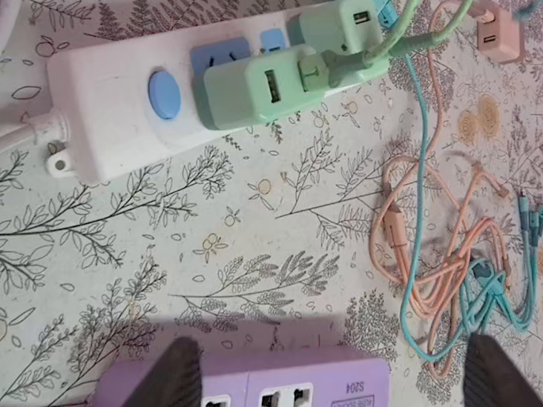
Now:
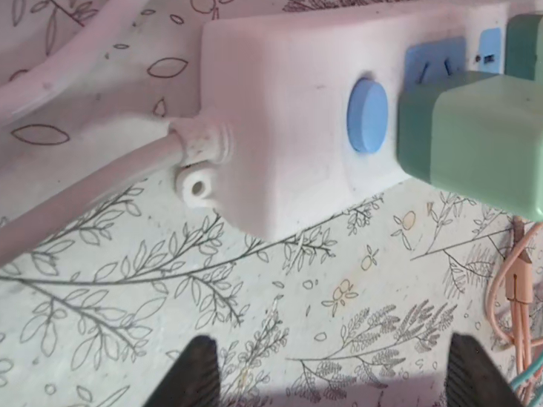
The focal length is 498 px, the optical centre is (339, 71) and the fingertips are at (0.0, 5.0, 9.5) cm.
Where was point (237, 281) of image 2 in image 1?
[111, 233]
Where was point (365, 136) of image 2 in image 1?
[162, 106]
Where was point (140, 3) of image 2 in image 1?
out of view
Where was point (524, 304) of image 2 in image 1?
[402, 247]
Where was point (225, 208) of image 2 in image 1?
[79, 173]
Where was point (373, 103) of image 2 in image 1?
[164, 84]
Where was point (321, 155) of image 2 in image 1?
[128, 120]
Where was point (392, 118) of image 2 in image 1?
[187, 94]
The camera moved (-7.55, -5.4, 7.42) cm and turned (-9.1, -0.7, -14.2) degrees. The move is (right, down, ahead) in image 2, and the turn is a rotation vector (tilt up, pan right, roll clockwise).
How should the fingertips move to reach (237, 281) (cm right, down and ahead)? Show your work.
In image 1: (111, 233)
Lens distortion: small
With the camera's turn undone = (111, 233) rotated by (9.1, 0.7, 14.2) degrees = (103, 92)
Shift in y = 92 - 281 = -189 px
Pixels from centre = 92 - 71 = 21 px
Depth = (focal length * move down - pixels from centre * move ahead) / shift = (498 * (-5.4) - 21 * 7.42) / (-189) = (-2689.2 - 155.82) / (-189) = -2845.02 / (-189) = 15.1 cm
Right of the camera: about -3.1 cm
Down from the camera: about 5.9 cm
From the fingertips = (right, down, depth) - fingertips = (-3.1, 5.9, 15.1) - (0.0, 5.0, 9.5) = (-3.1, 0.9, 5.6) cm
Between the fingers? no
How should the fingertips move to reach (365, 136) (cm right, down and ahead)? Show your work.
In image 1: (162, 106)
Lens distortion: small
With the camera's turn undone = (162, 106) rotated by (9.1, 0.7, 14.2) degrees = (174, -16)
Shift in x = 174 - 365 = -191 px
Pixels from centre = 174 - 339 = -165 px
Depth = (focal length * move right - pixels from centre * move ahead) / shift = (498 * (-7.55) - (-165) * 7.42) / (-191) = (-3759.9 - (-1224.3)) / (-191) = -2535.6 / (-191) = 13.3 cm
Right of the camera = (x - centre x) * depth / focal length = (365 - 339) * 13.3 / 498 = 0.7 cm
Down from the camera = (y - centre y) * depth / focal length = (136 - 71) * 13.3 / 498 = 1.7 cm
From the fingertips = (right, down, depth) - fingertips = (0.7, 1.7, 13.3) - (0.0, 5.0, 9.5) = (0.7, -3.3, 3.8) cm
Between the fingers? no
